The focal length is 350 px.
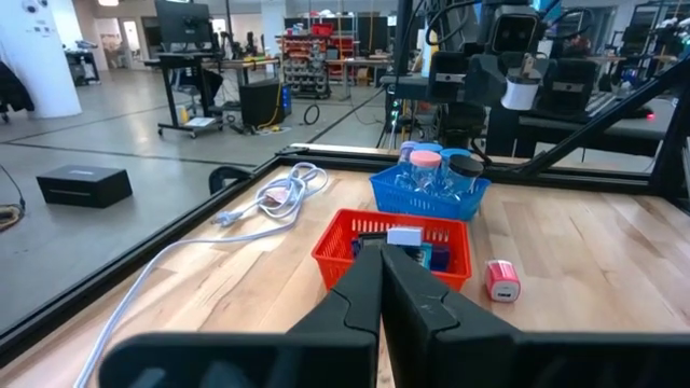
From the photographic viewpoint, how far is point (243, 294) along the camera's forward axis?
379mm

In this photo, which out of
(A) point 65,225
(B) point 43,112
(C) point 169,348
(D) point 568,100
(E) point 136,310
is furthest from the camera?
(B) point 43,112

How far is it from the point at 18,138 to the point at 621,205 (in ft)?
18.852

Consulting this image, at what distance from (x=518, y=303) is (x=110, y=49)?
6.550 m

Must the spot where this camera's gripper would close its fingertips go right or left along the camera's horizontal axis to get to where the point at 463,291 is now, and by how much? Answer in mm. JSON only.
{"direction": "right", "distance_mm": 115}

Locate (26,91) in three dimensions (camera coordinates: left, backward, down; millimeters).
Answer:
(4335, -4661, -1431)

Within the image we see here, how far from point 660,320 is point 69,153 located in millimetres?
4787

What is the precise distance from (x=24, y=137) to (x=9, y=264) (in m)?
3.254

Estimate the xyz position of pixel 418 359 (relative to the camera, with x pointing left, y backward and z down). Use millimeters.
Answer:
(-14, -67, 31)

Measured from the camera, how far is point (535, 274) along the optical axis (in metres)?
0.408

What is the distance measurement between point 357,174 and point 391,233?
0.357 m

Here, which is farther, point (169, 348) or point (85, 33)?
point (85, 33)

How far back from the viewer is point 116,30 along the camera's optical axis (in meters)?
5.107

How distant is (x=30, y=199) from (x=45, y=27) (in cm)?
326.4

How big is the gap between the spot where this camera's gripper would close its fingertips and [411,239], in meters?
0.264

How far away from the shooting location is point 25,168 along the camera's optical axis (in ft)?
10.985

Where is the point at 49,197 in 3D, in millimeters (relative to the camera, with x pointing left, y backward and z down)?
(2361, -2727, 4)

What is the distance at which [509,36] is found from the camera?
0.421m

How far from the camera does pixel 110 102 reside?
17.689ft

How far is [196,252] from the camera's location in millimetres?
455

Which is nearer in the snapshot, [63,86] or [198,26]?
[198,26]

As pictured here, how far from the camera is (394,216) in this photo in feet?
1.387

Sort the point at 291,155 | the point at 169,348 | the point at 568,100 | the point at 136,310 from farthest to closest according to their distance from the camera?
the point at 291,155 → the point at 568,100 → the point at 136,310 → the point at 169,348

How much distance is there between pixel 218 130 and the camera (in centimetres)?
457.4

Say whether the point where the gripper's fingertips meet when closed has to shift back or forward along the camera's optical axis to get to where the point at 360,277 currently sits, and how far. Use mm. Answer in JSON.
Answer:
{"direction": "back", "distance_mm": 30}

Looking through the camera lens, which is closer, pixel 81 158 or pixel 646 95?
pixel 646 95

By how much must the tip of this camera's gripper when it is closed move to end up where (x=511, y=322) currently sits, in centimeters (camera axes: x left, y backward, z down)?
(-14.9, -22.8, 10.3)
